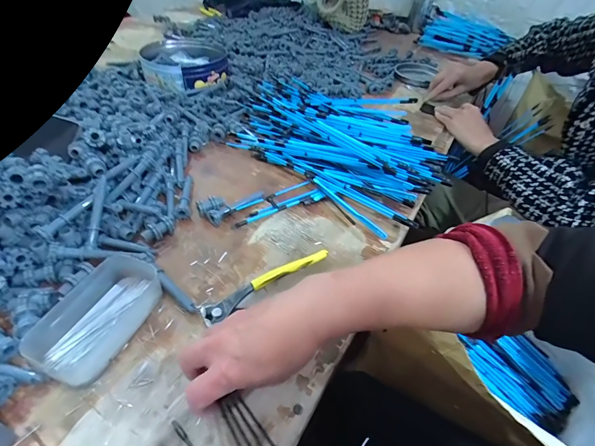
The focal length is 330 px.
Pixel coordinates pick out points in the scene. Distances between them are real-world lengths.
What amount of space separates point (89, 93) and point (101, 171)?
9.69 inches

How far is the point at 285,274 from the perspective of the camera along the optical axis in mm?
380

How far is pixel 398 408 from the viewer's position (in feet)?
1.388

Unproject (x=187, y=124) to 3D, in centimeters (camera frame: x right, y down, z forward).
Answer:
(-20.2, -18.0, 59.8)

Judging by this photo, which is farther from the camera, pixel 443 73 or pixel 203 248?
pixel 443 73

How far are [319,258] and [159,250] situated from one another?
7.81 inches

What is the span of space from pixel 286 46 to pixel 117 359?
101.5 cm

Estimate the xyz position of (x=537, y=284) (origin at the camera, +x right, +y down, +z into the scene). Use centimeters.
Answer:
(17.1, 4.4, 23.4)

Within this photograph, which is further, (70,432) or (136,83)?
(136,83)

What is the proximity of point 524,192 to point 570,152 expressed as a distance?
0.167m

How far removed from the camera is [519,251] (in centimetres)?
24.4

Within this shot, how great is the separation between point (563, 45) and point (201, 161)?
2.933 ft

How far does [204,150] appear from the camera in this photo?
0.593 meters

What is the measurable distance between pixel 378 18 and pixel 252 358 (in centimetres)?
163.8

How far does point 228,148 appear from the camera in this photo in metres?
0.595

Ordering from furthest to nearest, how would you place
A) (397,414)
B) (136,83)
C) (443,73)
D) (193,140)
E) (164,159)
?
1. (443,73)
2. (136,83)
3. (193,140)
4. (164,159)
5. (397,414)

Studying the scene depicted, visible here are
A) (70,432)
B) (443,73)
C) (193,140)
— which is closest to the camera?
(70,432)

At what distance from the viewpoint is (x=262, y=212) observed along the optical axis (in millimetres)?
465

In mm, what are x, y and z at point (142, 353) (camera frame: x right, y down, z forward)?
(-147, 124, 310)

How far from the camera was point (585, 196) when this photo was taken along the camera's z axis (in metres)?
0.481

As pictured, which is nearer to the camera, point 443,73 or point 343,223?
point 343,223

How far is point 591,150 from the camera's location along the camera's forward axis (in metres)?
0.574

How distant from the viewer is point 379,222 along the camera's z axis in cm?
47.4
